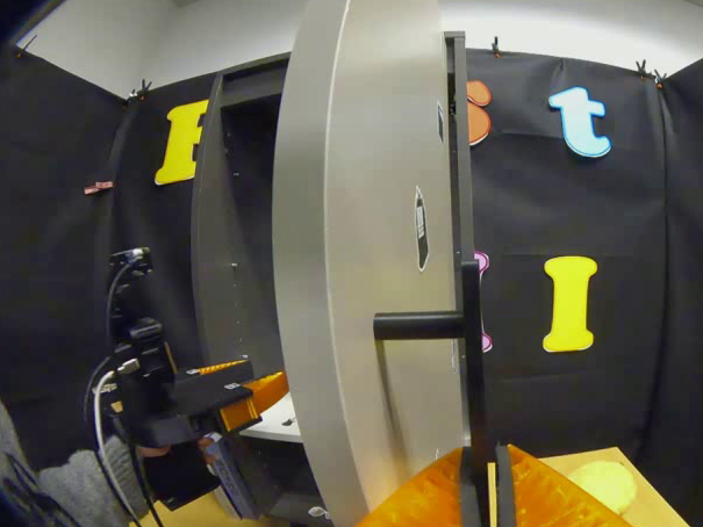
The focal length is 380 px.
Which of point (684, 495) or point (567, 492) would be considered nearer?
point (567, 492)

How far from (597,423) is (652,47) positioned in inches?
63.07

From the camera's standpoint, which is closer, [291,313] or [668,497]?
[291,313]

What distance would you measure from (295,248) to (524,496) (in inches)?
3.91

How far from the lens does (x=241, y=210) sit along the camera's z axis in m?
0.623

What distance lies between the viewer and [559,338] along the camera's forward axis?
869 millimetres

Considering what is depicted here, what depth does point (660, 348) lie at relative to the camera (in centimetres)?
79.8

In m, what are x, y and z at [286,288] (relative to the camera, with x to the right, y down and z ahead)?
(-0.017, 0.007, 0.098)

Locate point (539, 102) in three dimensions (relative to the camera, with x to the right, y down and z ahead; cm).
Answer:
(52.2, -57.0, 92.4)

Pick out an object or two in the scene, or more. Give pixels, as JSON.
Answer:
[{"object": "door", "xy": [359, 237]}]

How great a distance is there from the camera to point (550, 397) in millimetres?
863

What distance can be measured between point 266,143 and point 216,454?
2.184ft

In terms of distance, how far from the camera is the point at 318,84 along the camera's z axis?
94 mm

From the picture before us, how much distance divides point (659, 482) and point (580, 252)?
0.923 metres

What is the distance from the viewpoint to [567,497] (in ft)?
0.228

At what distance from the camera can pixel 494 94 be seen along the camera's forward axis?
3.129 ft

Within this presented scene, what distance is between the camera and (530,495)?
0.251 feet

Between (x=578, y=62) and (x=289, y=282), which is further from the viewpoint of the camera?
(x=578, y=62)
